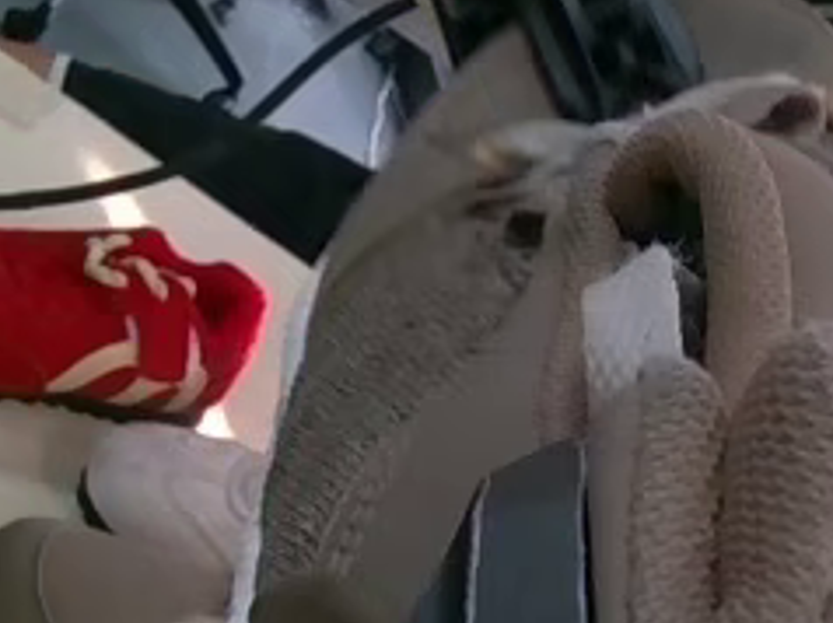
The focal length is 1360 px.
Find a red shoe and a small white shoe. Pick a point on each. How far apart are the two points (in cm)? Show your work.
Red shoe: pixel (117, 330), depth ≈ 52.0 cm
Small white shoe: pixel (162, 488), depth ≈ 50.4 cm
Gap across the image ≈ 6.4 cm
Depth gap = 52.0 − 50.4 = 1.6 cm
Distance = √(gap across the image² + depth gap²) = √(6.4² + 1.6²) = 6.6 cm
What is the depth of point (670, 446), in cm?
7.4
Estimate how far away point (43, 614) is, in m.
0.39
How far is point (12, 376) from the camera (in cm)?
50.4
